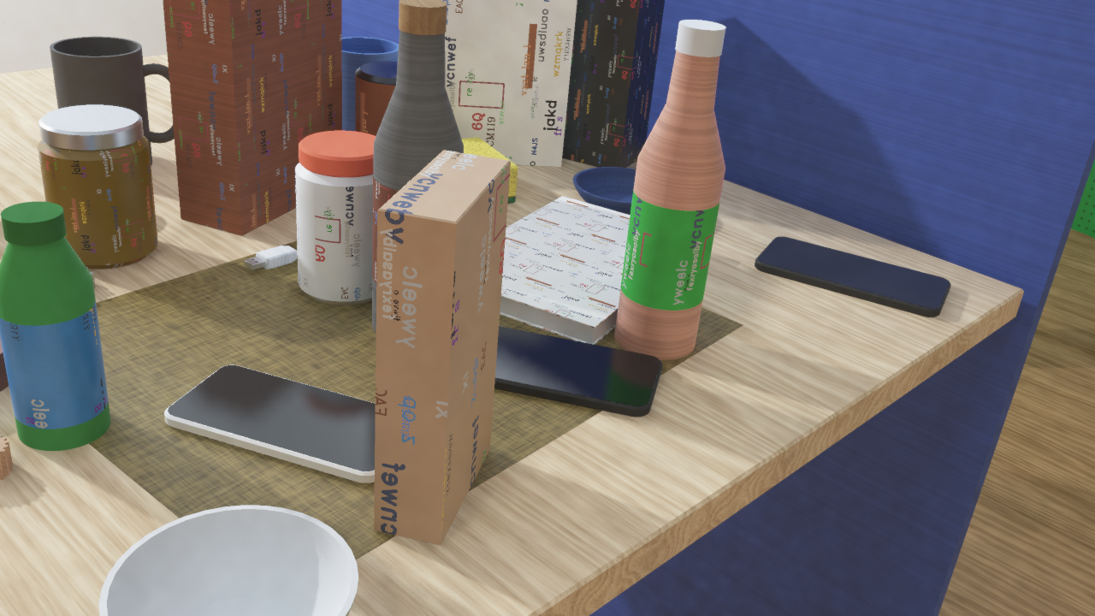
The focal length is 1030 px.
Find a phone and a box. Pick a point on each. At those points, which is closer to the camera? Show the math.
Phone: at (576, 372), depth ≈ 69.5 cm
Box: at (436, 340), depth ≈ 48.5 cm
Depths: 48.5 < 69.5
Closer: box
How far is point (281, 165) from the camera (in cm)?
89.2
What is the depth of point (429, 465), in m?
0.518
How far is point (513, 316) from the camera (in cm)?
77.5
